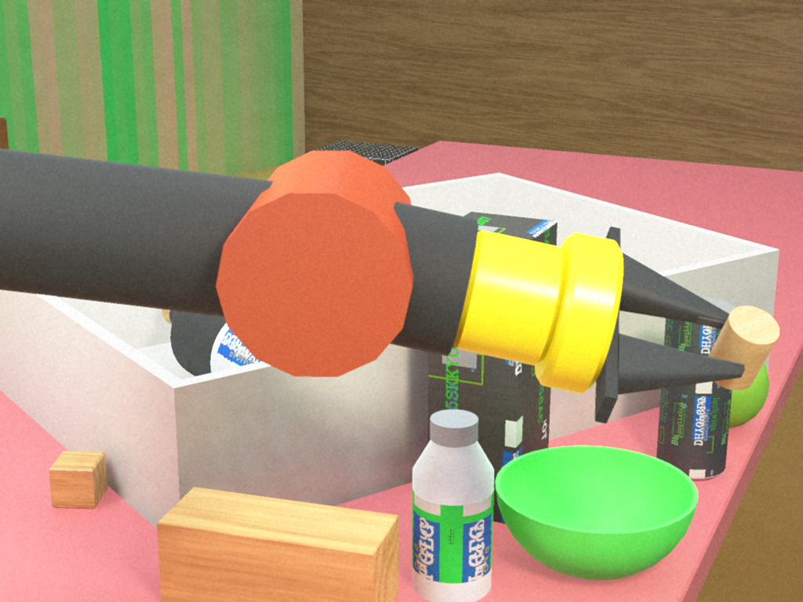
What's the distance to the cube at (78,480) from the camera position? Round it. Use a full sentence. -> The distance from the camera to the cube at (78,480) is 95cm.
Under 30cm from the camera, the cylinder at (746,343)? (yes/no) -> No.
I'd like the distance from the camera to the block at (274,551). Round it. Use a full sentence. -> The block at (274,551) appears at a camera distance of 80cm.
